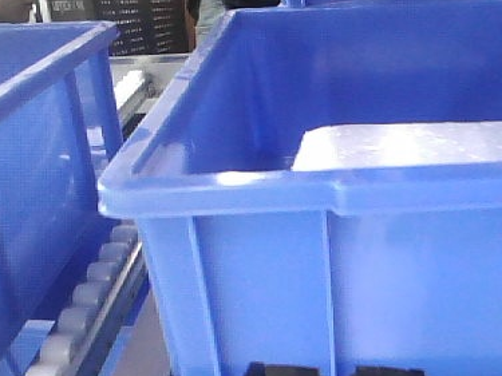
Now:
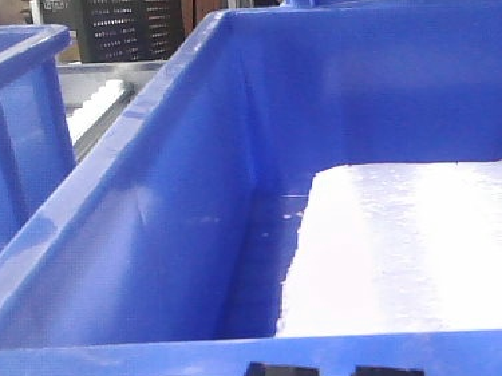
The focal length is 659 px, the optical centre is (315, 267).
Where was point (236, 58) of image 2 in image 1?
[245, 46]
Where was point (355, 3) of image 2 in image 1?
[337, 3]
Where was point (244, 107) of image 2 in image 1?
[251, 85]
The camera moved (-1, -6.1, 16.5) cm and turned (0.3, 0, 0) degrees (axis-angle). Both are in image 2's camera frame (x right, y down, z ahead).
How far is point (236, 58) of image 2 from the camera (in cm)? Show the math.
Match in image 1: (245, 46)
Lens distortion: small
Without the rotation = (245, 46) rotated by (-0.3, 0, 0) degrees = (245, 50)
Disparity in x = 245 - 236 = 9 px, too small to triangulate
Depth ≈ 55.6 cm
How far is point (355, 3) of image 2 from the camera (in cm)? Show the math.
Match in image 1: (337, 3)
Lens distortion: small
Without the rotation = (337, 3) rotated by (-0.3, 0, 0) degrees = (337, 7)
Disparity in x = 337 - 355 = -18 px
Pixels from centre = 337 - 315 = 22 px
Depth = (focal length · move right - pixels from centre · move ahead) / disparity = (659 · (-1) - 22 · 16.5) / (-18) = (-659 - 363) / (-18) = -1022 / (-18) = 56.8 cm
